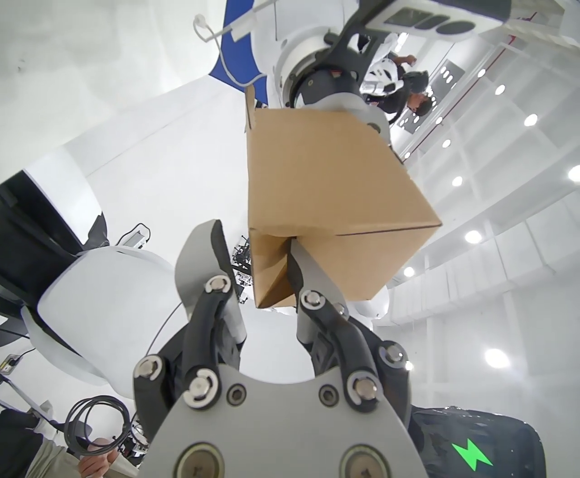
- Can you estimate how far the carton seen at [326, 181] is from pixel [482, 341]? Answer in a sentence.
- They're about 18.3ft apart.
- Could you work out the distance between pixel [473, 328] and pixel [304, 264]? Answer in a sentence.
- The distance is about 18.7ft.
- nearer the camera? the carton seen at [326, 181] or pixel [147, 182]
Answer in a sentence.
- Pretty sure it's the carton seen at [326, 181].
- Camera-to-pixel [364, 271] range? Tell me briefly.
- Close to 0.4ft.
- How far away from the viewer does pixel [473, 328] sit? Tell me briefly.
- 13.3ft, roughly.
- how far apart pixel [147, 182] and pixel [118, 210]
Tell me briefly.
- Looks like 0.9ft.
